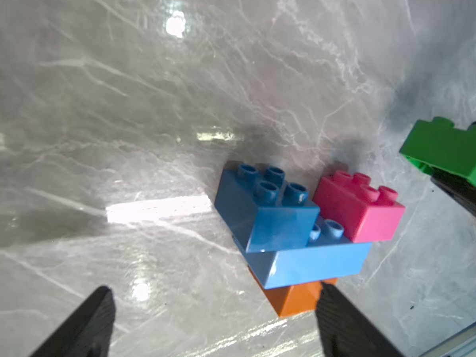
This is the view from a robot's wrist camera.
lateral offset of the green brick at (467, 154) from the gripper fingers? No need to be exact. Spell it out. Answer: Right one hundred twelve millimetres.
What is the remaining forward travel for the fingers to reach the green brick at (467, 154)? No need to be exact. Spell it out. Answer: Forty-three millimetres.
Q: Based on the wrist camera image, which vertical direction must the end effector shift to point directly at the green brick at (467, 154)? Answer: Up.
